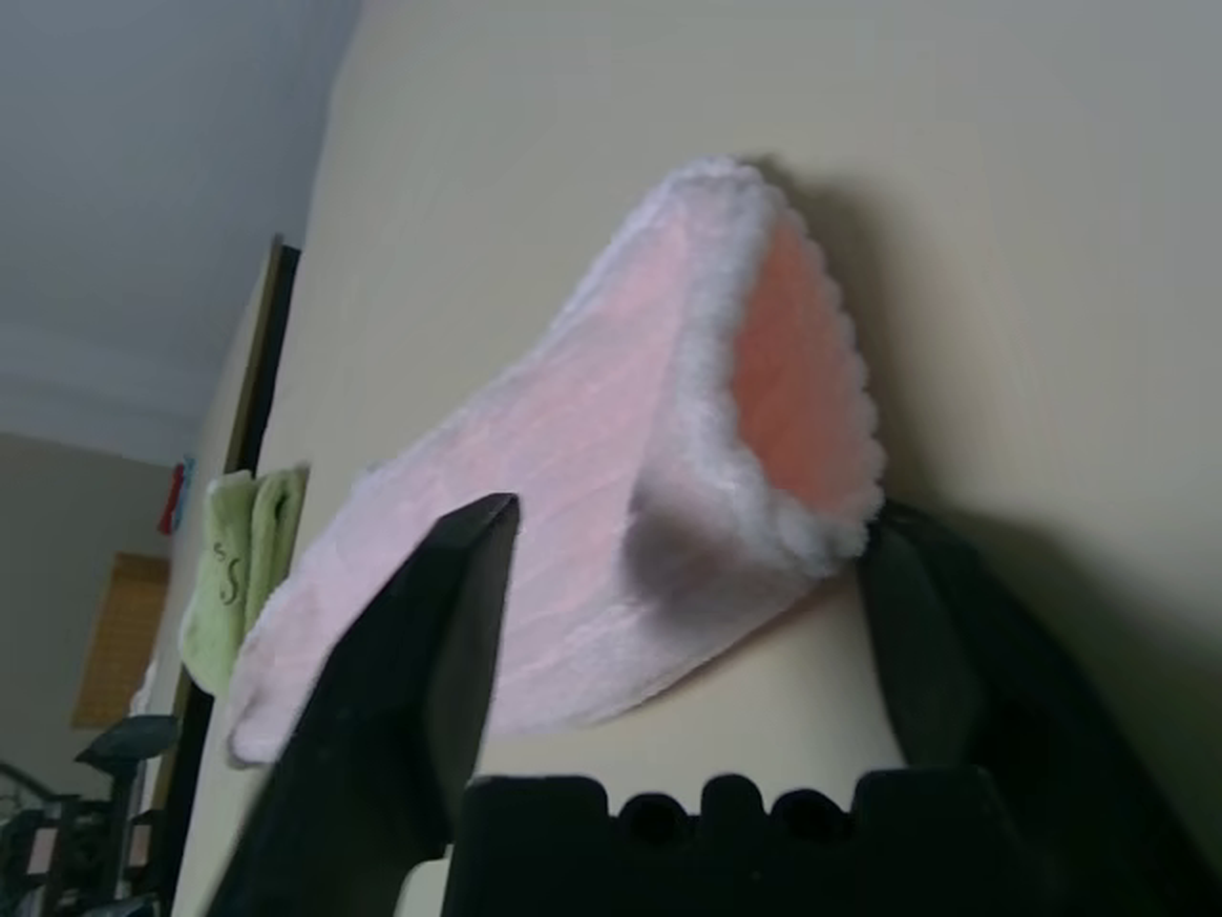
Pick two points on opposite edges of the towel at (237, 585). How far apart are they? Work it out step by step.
Real size ≈ 16.0 cm
Edge pixels: (217, 695), (256, 483)
Size in pixels = sqrt((256 - 217)^2 + (695 - 483)^2) = 216 px
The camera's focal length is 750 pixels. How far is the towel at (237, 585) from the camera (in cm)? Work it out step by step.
Distance from the camera = focal length * real size / size in pixels = 750 * 16.0 / 216 = 55.6 cm
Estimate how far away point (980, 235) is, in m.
0.12
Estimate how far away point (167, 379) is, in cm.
222.5
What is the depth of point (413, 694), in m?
0.08
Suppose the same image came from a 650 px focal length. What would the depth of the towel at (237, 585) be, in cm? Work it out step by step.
Distance from the camera = focal length * real size / size in pixels = 650 * 16.0 / 216 = 48.1 cm
